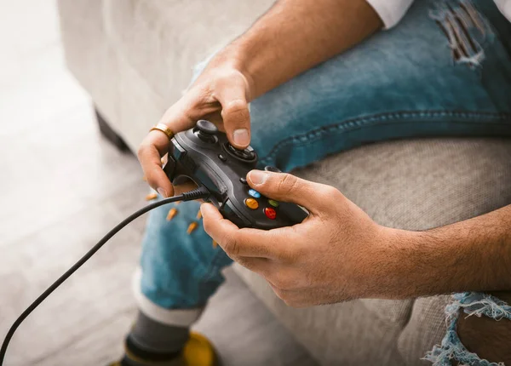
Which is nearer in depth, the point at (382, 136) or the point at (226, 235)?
the point at (226, 235)
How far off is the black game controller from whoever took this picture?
roughly 77.0 centimeters
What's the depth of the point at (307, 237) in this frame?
roughly 73.3 centimeters
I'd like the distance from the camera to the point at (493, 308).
roughly 75.5 centimeters
